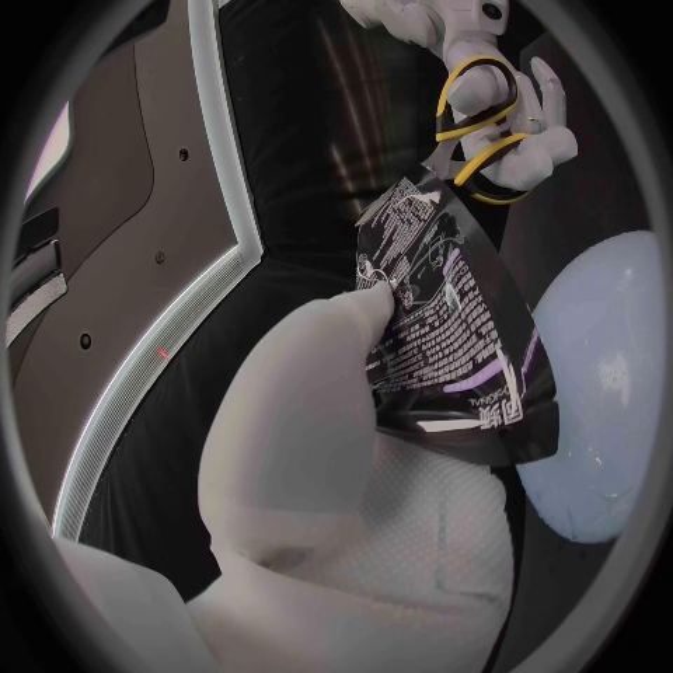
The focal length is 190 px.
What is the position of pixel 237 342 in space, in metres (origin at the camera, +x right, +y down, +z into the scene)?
(-0.578, 0.029, 1.005)

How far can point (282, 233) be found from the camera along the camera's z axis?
1.401 m

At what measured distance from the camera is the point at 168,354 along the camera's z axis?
0.942 metres

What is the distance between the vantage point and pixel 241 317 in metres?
1.139

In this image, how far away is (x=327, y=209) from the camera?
118.0 centimetres

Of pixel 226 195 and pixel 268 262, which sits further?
pixel 268 262

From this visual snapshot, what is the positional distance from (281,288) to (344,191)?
0.667m

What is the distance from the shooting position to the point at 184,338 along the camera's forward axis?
103.5cm

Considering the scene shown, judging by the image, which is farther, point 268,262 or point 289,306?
point 268,262

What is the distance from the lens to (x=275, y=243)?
58.37 inches

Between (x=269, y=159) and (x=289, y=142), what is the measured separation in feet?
0.611

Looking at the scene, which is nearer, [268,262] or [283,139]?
[283,139]

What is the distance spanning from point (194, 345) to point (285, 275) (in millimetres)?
759

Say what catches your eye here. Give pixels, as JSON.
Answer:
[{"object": "packet", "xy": [449, 330]}, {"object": "balloon", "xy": [612, 394]}]

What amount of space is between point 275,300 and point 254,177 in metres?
0.787

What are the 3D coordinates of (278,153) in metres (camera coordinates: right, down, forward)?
(-0.395, -0.963, 1.001)

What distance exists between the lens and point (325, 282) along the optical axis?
1.250 meters

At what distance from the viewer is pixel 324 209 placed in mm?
1186
